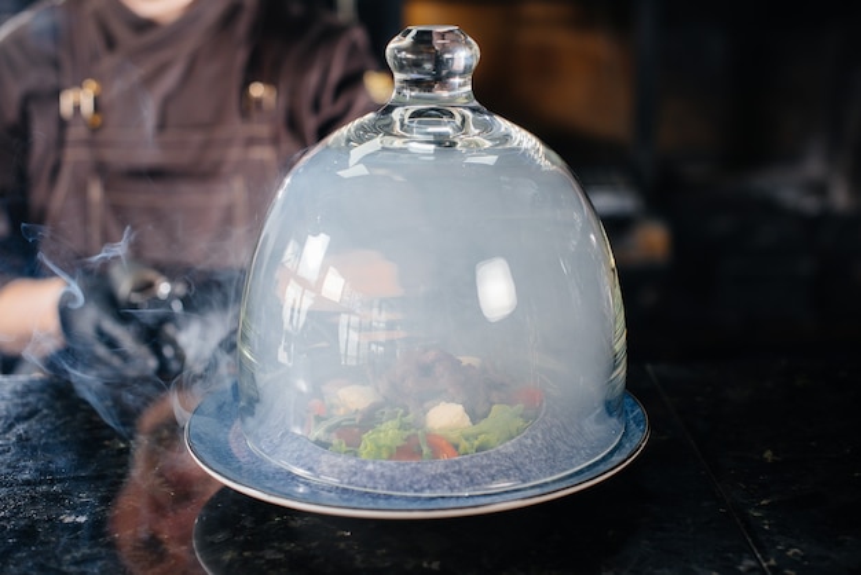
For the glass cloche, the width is 22 centimetres.
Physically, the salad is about 13 centimetres in length.
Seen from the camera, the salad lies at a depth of 84 centimetres.
